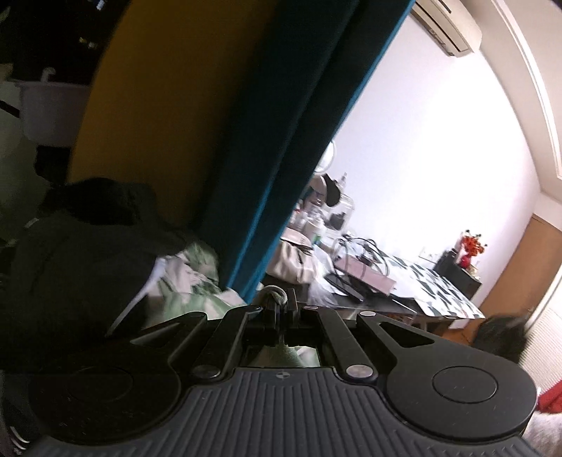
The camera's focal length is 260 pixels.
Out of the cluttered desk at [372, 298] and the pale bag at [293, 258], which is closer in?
pale bag
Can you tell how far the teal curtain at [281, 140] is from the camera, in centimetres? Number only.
38.4
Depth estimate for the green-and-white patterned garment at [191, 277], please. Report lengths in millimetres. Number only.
423
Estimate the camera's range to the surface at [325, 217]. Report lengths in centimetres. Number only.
117.0
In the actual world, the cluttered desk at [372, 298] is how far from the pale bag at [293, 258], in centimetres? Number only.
40.8
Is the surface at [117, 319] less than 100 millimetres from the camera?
No.
